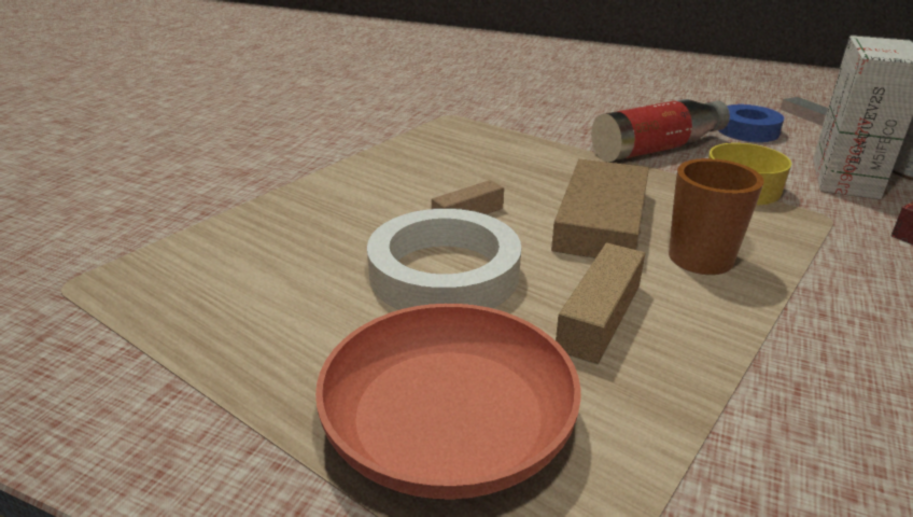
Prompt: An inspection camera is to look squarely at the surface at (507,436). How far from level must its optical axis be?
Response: ~90 degrees

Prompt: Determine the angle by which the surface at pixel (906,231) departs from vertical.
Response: ~0 degrees

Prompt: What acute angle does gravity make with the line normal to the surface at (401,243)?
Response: ~90 degrees

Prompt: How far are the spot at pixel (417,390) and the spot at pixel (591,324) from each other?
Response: ~10.5 cm

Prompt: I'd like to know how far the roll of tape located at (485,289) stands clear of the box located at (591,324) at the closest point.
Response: ~4.6 cm

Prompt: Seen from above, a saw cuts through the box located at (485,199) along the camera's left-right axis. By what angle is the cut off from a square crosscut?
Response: ~53 degrees

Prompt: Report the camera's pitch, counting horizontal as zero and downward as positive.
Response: ~32 degrees

